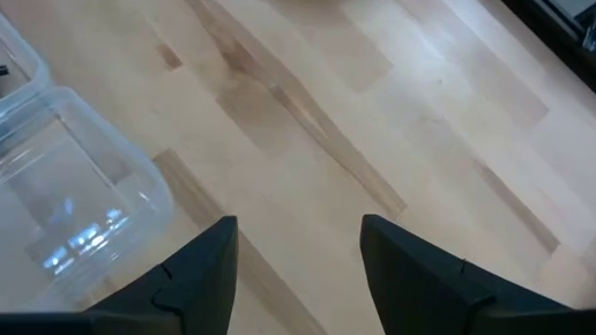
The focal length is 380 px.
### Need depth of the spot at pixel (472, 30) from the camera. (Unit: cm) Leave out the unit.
33.5

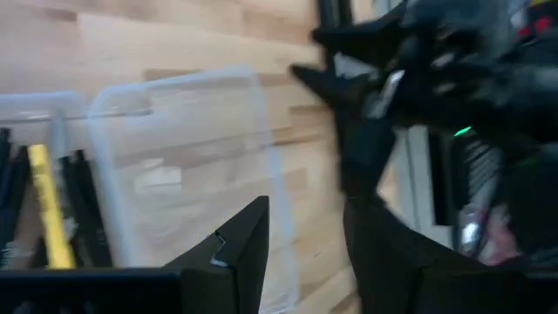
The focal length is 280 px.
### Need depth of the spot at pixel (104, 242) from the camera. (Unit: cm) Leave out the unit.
22.8

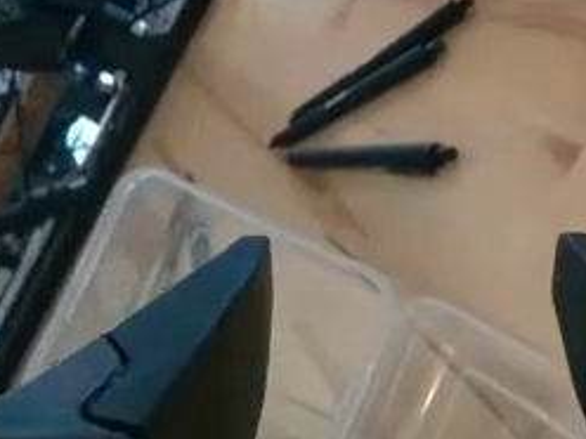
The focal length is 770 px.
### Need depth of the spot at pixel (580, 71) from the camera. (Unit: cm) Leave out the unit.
25.9

